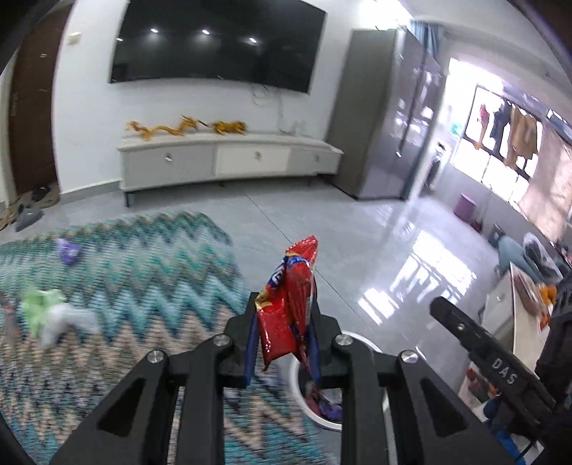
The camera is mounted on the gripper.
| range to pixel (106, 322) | 0.19 metres |
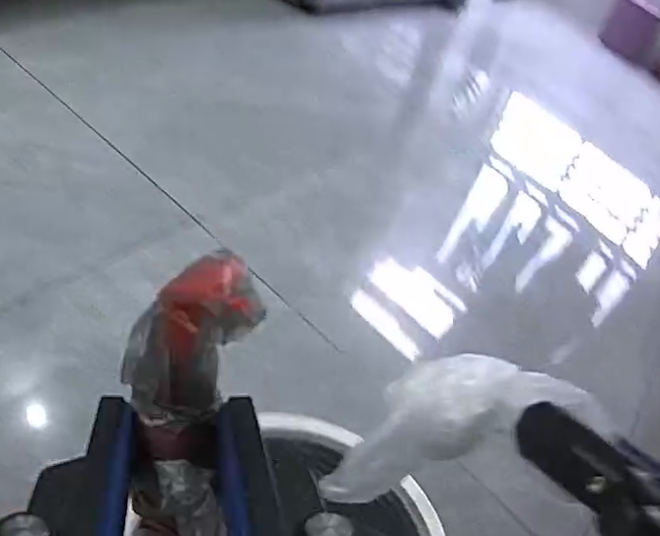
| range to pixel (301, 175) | 1.18 metres |
